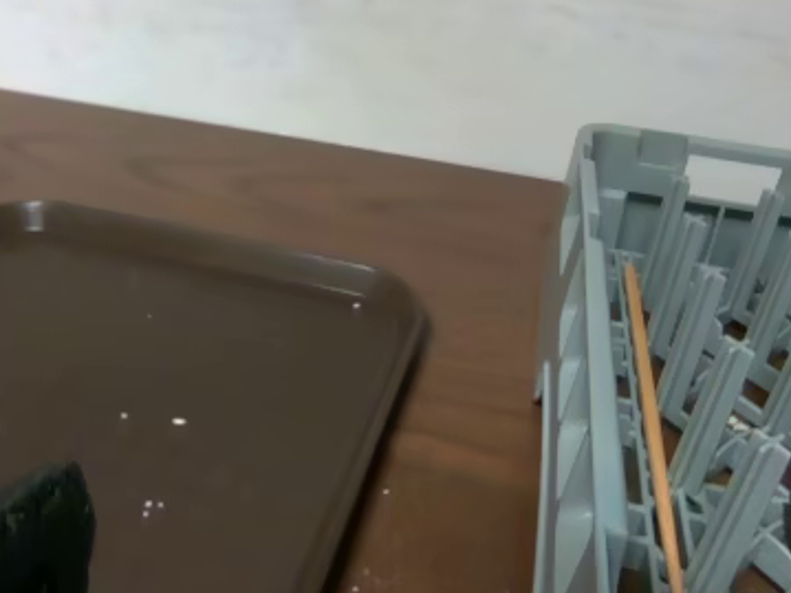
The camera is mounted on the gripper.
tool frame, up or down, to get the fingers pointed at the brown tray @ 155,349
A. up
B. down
B
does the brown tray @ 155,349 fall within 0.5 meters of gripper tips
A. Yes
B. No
A
